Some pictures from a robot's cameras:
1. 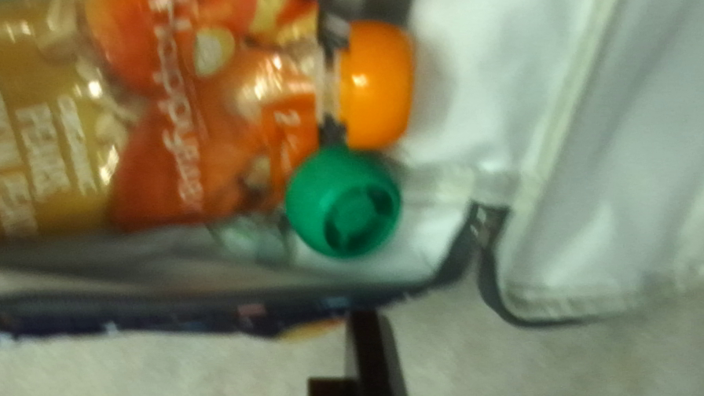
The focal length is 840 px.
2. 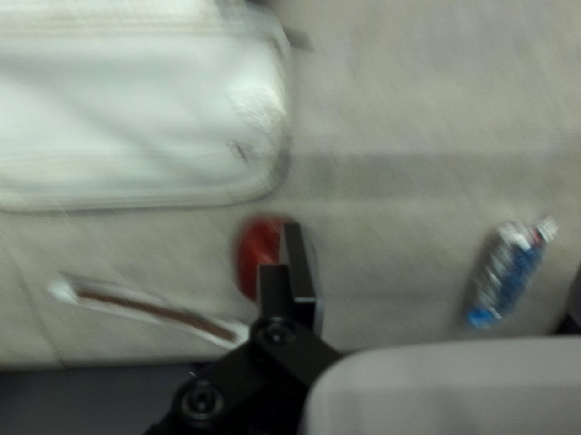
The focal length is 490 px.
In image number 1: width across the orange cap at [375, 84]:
19 mm.
